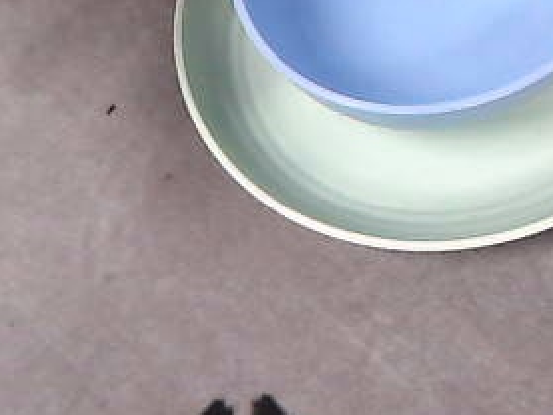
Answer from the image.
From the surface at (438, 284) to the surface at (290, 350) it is 2 inches.
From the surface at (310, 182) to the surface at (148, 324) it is 3 inches.
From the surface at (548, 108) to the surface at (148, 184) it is 6 inches.
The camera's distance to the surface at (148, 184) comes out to 14 inches.
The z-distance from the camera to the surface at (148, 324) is 13 inches.
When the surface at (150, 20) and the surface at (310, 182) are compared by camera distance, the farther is the surface at (150, 20).
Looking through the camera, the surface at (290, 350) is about 13 inches away.
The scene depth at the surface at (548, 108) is 13 inches.
